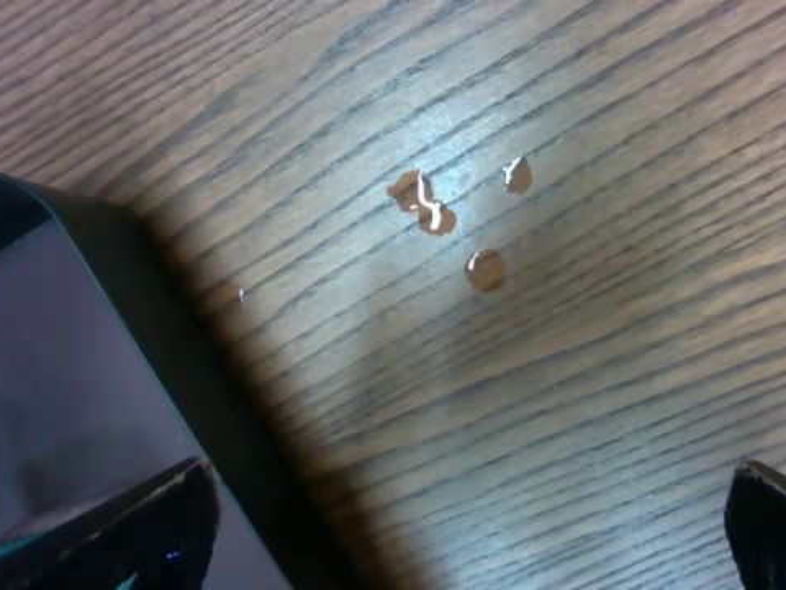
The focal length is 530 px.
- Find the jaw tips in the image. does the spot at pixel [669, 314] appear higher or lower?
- Higher.
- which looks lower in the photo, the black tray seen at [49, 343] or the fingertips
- The fingertips.
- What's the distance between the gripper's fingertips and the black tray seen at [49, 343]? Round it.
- About 17 centimetres.
